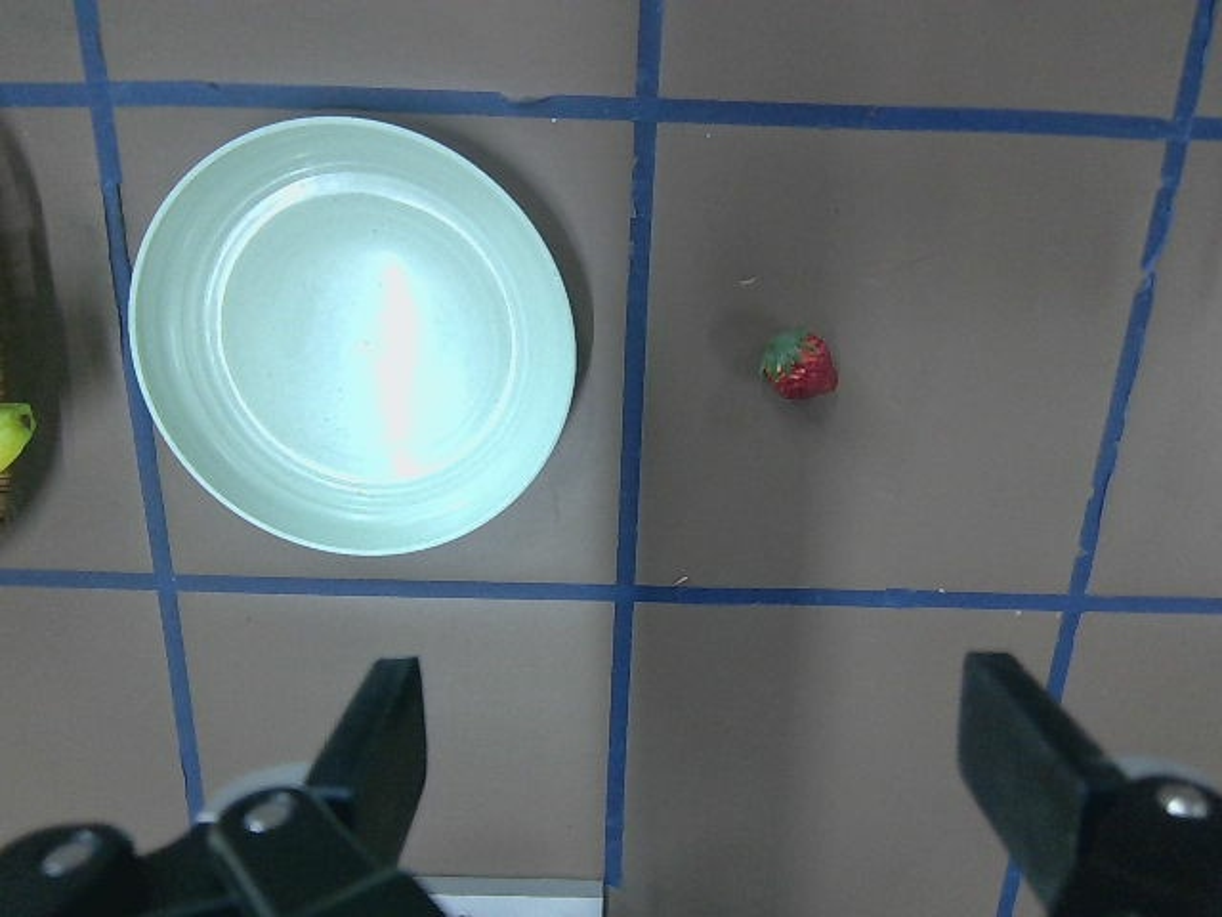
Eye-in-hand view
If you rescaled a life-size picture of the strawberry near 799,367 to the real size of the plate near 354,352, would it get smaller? No.
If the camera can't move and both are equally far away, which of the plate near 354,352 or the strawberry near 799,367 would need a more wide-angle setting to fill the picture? The plate.
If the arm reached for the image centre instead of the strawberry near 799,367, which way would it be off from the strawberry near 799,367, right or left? Left.
